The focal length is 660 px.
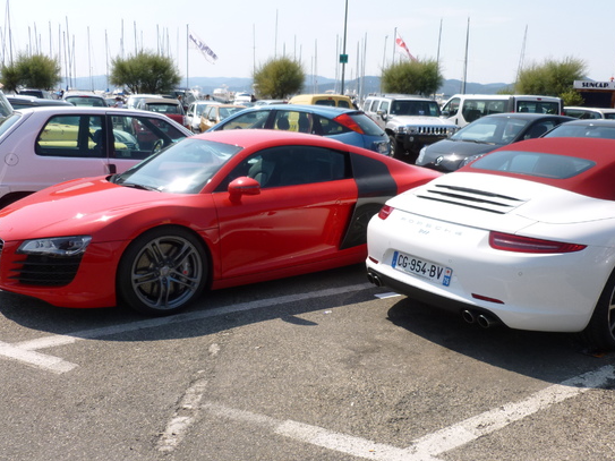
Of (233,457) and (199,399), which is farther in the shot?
(199,399)

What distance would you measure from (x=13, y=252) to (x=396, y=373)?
9.08 ft

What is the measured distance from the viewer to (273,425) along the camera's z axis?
3338 millimetres

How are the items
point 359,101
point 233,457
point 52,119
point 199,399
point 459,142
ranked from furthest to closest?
1. point 359,101
2. point 459,142
3. point 52,119
4. point 199,399
5. point 233,457

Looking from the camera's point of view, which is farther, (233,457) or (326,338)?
(326,338)

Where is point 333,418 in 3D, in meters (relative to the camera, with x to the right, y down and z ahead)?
(0.14, 0.97, 3.41)

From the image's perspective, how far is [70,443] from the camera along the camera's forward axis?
124 inches

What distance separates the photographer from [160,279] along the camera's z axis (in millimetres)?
4845

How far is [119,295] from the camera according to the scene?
187 inches

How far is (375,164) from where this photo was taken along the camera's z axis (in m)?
6.14

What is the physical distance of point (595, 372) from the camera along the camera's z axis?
405 cm

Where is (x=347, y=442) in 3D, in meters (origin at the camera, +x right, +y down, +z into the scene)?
(0.19, 1.02, 3.18)

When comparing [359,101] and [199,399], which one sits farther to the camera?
[359,101]

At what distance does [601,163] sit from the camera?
4595 millimetres

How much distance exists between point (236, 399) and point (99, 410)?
71 cm

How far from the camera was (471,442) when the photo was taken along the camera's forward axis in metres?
3.20

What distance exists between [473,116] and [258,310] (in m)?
15.0

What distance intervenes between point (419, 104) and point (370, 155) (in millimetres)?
13518

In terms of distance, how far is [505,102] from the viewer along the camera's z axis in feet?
57.1

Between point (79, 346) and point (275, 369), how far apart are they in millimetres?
1319

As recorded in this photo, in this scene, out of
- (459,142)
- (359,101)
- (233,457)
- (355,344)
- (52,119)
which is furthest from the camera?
(359,101)

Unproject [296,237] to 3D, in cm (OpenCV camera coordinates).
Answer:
(-9, 6, 547)

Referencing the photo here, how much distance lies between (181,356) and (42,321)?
1222 millimetres
